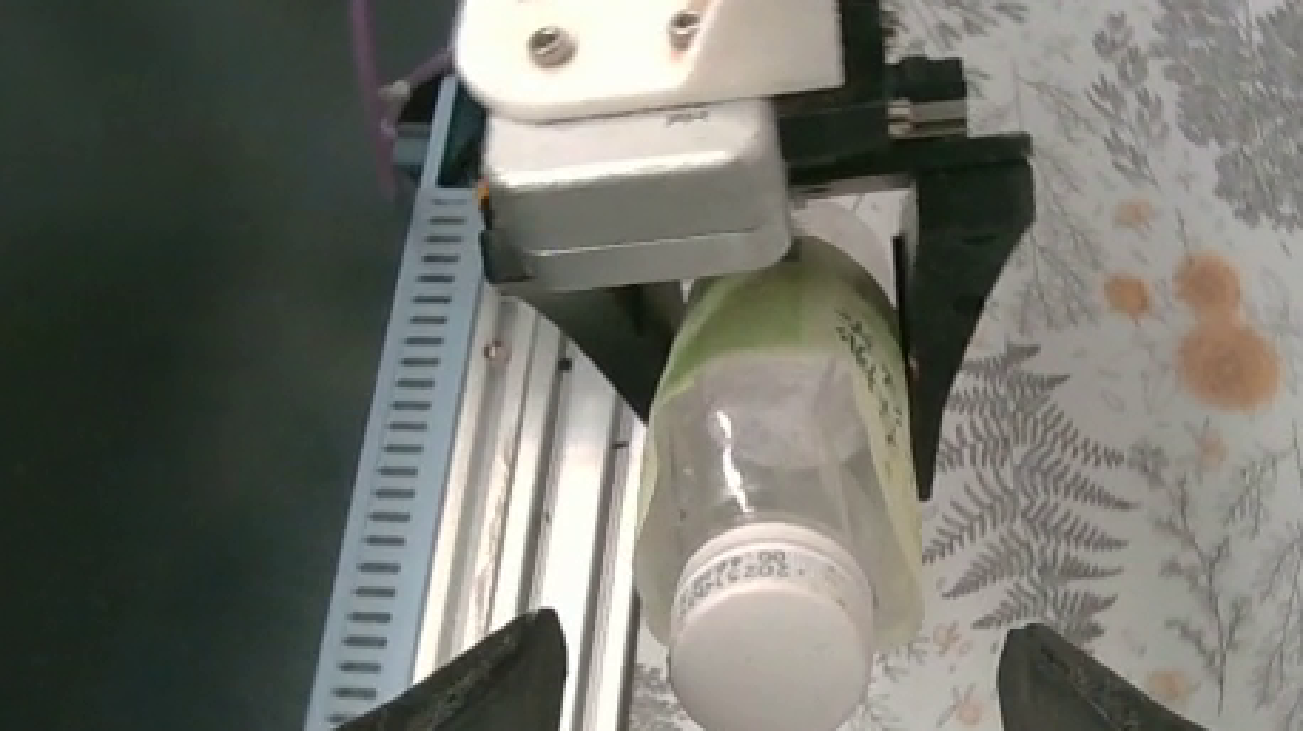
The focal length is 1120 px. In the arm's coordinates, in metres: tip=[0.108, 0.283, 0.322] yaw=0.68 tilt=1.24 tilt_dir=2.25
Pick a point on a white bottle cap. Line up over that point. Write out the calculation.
White bottle cap: pixel (772, 649)
Going straight down, the gripper lands at: (778, 661)
Offset right in the image ~ -0.001 m
Offset up in the image ~ 0.002 m
Image right, in the arm's axes = (cos(yaw), sin(yaw)) = (cos(0.68), sin(0.68)) = (0.778, 0.629)
Image up, in the arm's axes = (-sin(yaw), cos(yaw)) = (-0.629, 0.778)
Move = offset right * image right + offset up * image up = -0.001 * (0.778, 0.629) + 0.002 * (-0.629, 0.778) = (-0.002, 0.001) m
New position = tip + move = (0.108, 0.283) + (-0.002, 0.001) = (0.106, 0.284) m
Distance to move = sqrt((-0.002)**2 + 0.001**2) = 0.002 m
Lined up to begin with (within 0.02 m)? 0.002 < 0.02, so yes
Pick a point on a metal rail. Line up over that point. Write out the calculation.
Metal rail: pixel (516, 539)
Going straight down, the gripper lands at: (778, 661)
Offset right in the image ~ -0.121 m
Offset up in the image ~ 0.127 m
Image right, in the arm's axes = (cos(yaw), sin(yaw)) = (cos(0.68), sin(0.68)) = (0.778, 0.629)
Image up, in the arm's axes = (-sin(yaw), cos(yaw)) = (-0.629, 0.778)
Move = offset right * image right + offset up * image up = -0.121 * (0.778, 0.629) + 0.127 * (-0.629, 0.778) = (-0.174, 0.023) m
New position = tip + move = (0.108, 0.283) + (-0.174, 0.023) = (-0.066, 0.306) m
Distance to move = sqrt((-0.174)**2 + 0.023**2) = 0.176 m
Lined up to begin with (within 0.02 m)? 0.176 >= 0.02, so no
